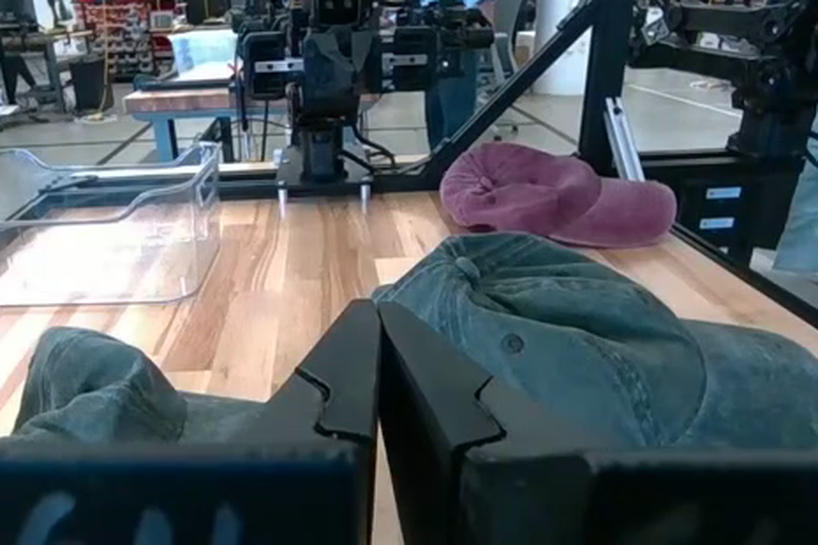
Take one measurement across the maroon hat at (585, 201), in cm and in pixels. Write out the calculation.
Physical size: about 24.7 cm
Endpoints: (444, 177), (673, 216)
Size in pixels = sqrt((673 - 444)^2 + (216 - 177)^2) = 232 px
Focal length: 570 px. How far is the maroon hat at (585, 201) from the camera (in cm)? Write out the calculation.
Distance = focal length * physical size / size in pixels = 570 * 24.7 / 232 = 60.7 cm
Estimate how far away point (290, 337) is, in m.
0.456
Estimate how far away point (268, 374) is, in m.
0.413
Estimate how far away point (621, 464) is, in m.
0.035
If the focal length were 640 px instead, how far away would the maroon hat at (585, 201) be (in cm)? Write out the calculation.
Distance = focal length * physical size / size in pixels = 640 * 24.7 / 232 = 68.1 cm
